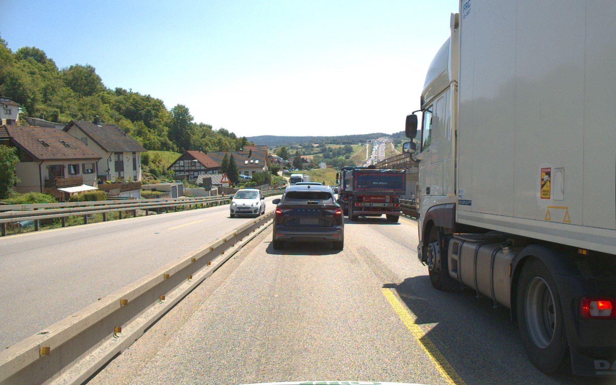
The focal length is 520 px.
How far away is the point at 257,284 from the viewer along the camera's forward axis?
27.2ft

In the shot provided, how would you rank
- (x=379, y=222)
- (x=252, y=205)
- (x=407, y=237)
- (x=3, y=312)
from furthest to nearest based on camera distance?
(x=252, y=205) > (x=379, y=222) > (x=407, y=237) > (x=3, y=312)

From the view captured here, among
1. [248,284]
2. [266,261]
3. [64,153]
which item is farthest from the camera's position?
[64,153]

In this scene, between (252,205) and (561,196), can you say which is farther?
(252,205)

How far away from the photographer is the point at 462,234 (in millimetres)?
7144

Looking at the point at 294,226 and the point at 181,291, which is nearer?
the point at 181,291

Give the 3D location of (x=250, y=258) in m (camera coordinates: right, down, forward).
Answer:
(-1.39, 1.45, 11.46)

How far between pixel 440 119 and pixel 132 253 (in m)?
7.89

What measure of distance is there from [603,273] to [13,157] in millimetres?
60841

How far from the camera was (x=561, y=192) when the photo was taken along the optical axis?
4.14 m

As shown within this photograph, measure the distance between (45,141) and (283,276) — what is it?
62.9 metres

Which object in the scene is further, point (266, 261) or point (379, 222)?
point (379, 222)

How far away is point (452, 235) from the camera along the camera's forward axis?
7370 mm

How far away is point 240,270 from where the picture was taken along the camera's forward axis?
9737 mm

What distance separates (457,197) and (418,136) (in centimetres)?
202

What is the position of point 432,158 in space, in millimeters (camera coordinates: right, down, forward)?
(1964, -489, 8523)

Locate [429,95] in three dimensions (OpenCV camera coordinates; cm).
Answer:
(200, -154, 889)

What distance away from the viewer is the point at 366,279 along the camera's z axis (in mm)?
8854

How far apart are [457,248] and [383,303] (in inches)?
51.5

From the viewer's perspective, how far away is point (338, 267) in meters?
10.2

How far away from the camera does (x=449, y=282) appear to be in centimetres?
762

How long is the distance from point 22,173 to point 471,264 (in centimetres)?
6251

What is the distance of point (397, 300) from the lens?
7.25 metres
